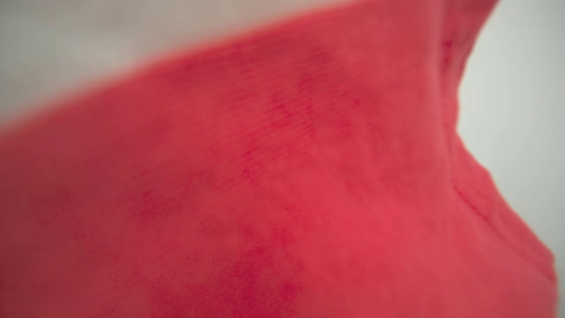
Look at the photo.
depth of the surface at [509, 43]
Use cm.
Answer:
35.4
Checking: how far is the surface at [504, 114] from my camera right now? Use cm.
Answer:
39.6
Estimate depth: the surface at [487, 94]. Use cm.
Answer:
40.4
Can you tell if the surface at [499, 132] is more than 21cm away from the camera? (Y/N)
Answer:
Y
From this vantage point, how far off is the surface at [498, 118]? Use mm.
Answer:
405
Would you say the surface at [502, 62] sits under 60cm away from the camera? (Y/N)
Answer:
Y
